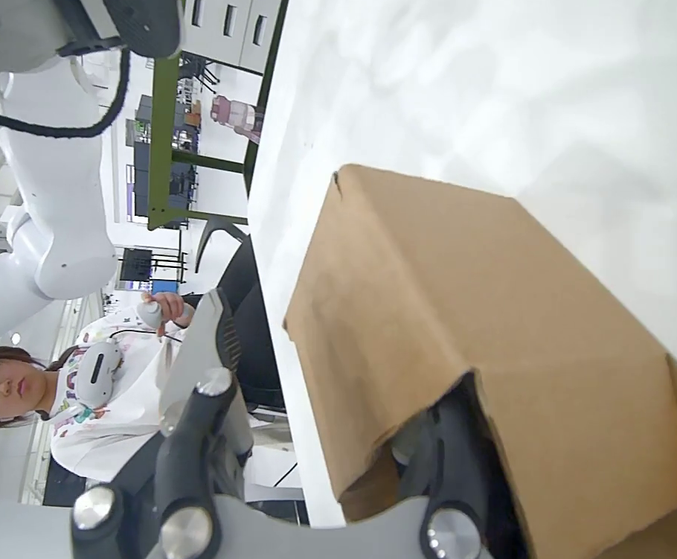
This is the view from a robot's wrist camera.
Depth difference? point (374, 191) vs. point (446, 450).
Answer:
4.0 centimetres
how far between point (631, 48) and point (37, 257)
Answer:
53.5 centimetres
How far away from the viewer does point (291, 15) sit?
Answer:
42.0 centimetres
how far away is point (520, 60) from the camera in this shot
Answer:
14.4 centimetres
